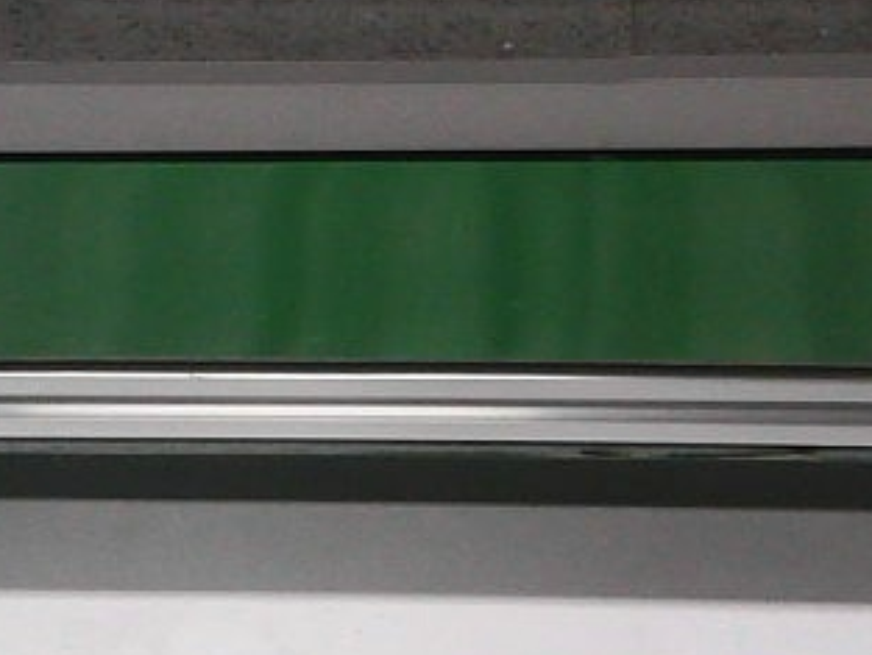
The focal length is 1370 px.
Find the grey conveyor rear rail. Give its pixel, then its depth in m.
(745, 115), 0.680 m
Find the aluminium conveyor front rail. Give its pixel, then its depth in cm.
(302, 408), 36.6 cm
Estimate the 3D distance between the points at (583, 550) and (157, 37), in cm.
37.2
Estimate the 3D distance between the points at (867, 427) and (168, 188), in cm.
24.2
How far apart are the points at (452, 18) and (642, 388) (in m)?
0.335
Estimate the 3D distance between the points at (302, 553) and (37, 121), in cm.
37.6
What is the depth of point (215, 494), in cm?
42.2
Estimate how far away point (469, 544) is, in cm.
39.9
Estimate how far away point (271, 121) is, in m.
0.695
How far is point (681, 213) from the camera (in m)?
0.439
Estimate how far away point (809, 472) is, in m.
0.428
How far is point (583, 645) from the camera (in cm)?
35.7
